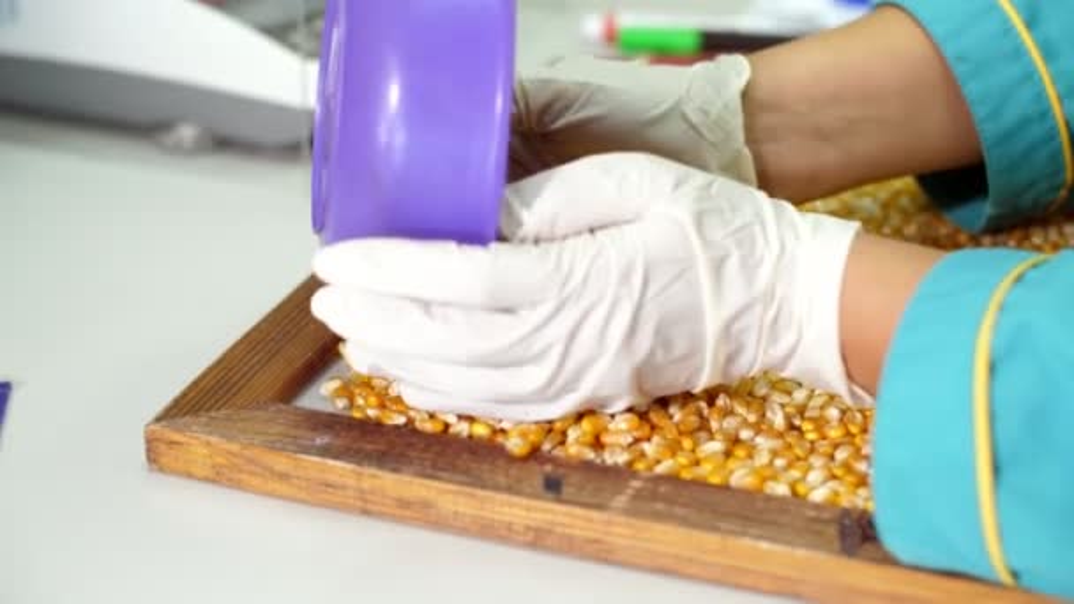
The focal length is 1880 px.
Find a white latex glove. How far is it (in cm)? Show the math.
Location: (599, 297)
Edge pixels: (324, 318), (843, 265)
Span in pixels = √((843 − 324)² + (318 − 265)²) = 522 px
Real span ≈ 18.1 cm
Depth = focal length × real span ÷ span in pixels = 1880 × 18.1 ÷ 522 = 65.2 cm
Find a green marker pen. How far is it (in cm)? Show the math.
Location: (673, 37)
Edge pixels: (583, 30), (792, 37)
Span in pixels = √((792 − 583)² + (37 − 30)²) = 209 px
Real span ≈ 11.6 cm
Depth = focal length × real span ÷ span in pixels = 1880 × 11.6 ÷ 209 = 104.3 cm
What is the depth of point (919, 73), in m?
0.793
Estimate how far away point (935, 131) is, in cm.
80.7
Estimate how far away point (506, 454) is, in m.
0.647
